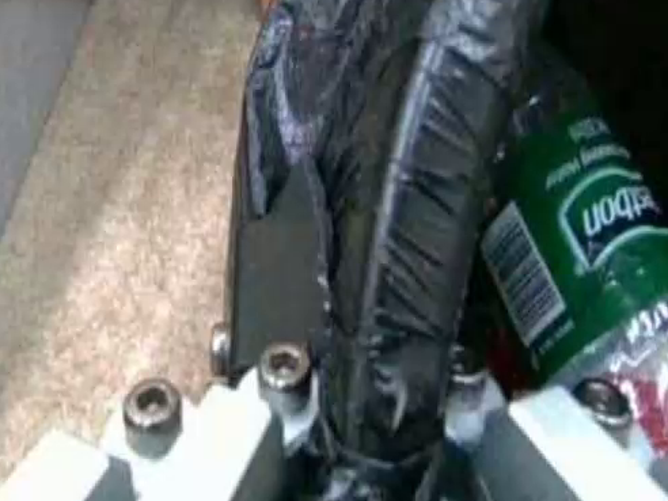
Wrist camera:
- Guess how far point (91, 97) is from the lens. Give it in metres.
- It's 0.627 meters away.
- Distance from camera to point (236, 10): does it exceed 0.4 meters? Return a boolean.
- True
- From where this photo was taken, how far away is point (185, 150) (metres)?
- 0.584 meters from the camera.
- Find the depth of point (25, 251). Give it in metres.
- Approximately 0.509 meters.
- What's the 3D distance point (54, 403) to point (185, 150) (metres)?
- Around 0.217 meters, point to point.
